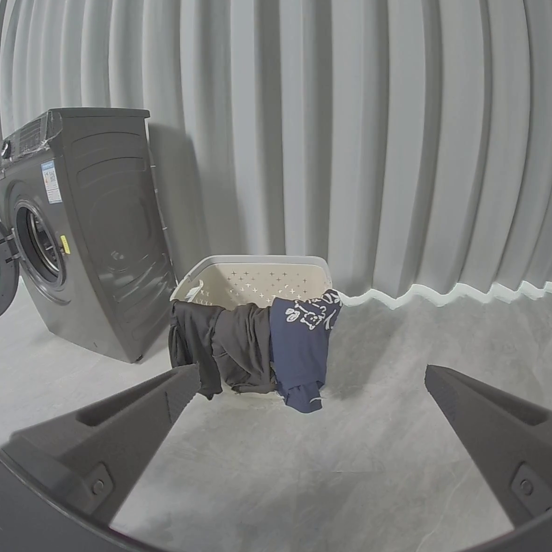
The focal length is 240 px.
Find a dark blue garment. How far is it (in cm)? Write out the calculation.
Location: (302, 327)
Endpoints: (271, 342), (327, 353)
Apparent size = sqrt((327 - 271)^2 + (353 - 342)^2) = 57 px
Real size: about 11.9 cm
Distance = focal length * real size / apparent size = 240 * 11.9 / 57 = 50.1 cm
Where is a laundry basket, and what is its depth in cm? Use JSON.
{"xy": [227, 282], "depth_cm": 75.4}
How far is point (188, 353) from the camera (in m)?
0.498
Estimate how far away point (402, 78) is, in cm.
75.2
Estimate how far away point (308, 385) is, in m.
0.465
